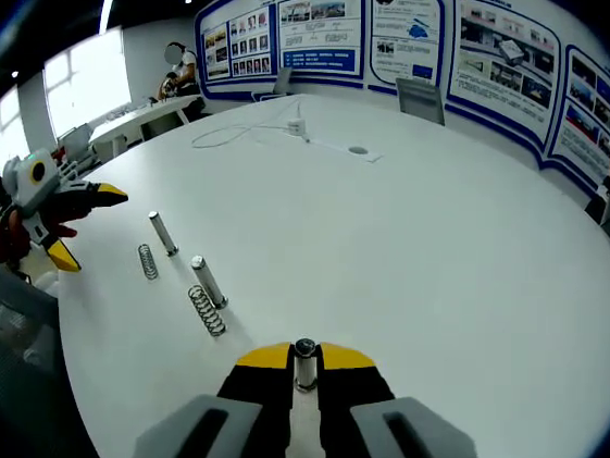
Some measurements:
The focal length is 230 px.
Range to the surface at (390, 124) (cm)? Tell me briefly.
65.1 cm or so.
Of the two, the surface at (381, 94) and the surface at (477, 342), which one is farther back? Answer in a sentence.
The surface at (381, 94) is the more distant one.
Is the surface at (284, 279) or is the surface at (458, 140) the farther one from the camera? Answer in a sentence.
The surface at (458, 140) is the farther one.
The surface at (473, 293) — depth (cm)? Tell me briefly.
Estimated at 19.0 cm.
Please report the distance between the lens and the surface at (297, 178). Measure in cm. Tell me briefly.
36.2 cm from the camera.
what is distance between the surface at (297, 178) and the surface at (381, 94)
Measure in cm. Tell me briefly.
Around 205.1 cm.
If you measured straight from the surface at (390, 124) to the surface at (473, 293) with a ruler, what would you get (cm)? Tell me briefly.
62.2 cm
